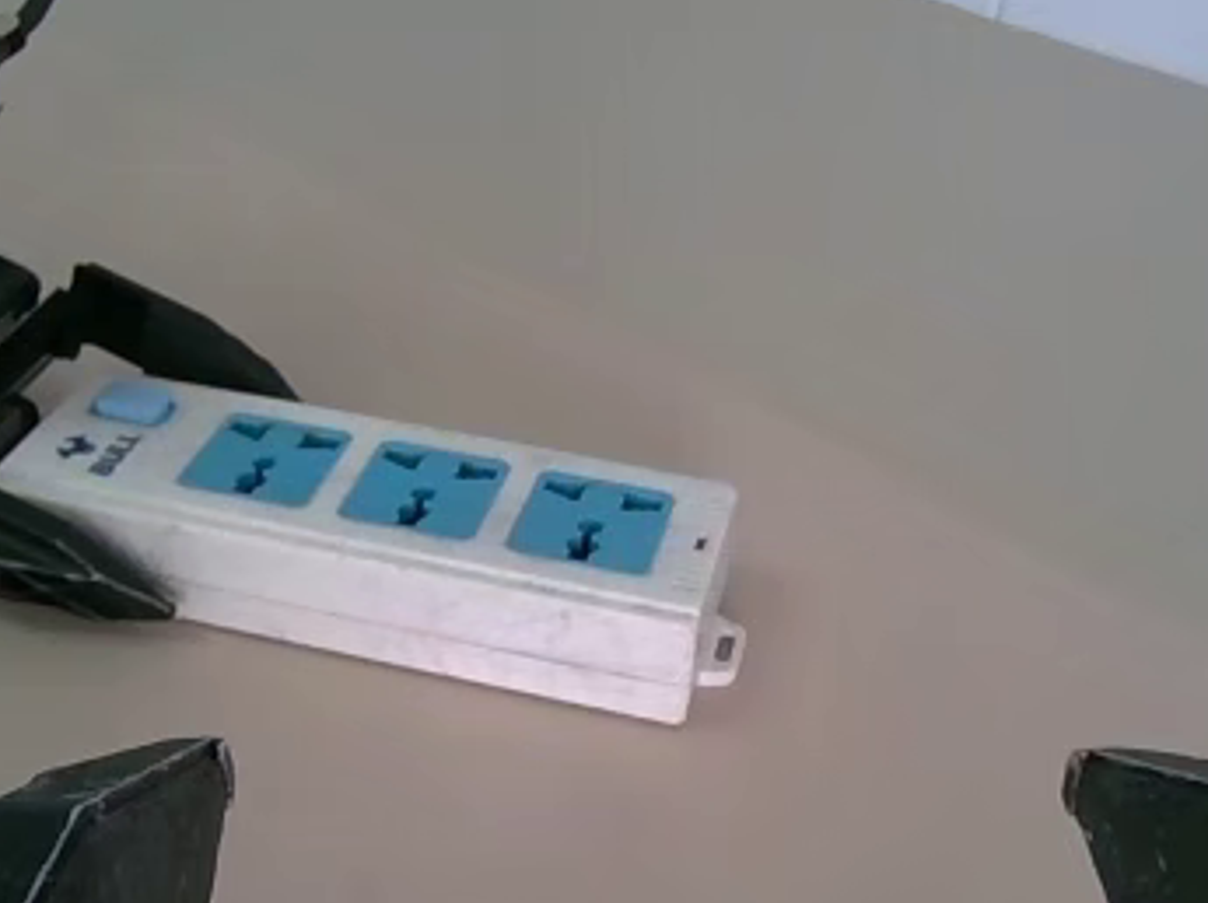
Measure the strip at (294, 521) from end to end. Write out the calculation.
True size ~ 17.3 cm
Edges: (0, 463), (718, 606)
Size in pixels = sqrt((718 - 0)**2 + (606 - 463)**2) = 732 px
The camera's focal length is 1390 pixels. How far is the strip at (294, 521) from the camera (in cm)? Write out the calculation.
Distance = focal length * true size / size in pixels = 1390 * 17.3 / 732 = 32.9 cm
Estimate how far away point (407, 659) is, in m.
0.329
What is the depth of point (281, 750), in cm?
31.7
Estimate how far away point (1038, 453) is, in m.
0.413
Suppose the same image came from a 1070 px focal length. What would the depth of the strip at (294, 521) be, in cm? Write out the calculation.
Distance = focal length * true size / size in pixels = 1070 * 17.3 / 732 = 25.3 cm
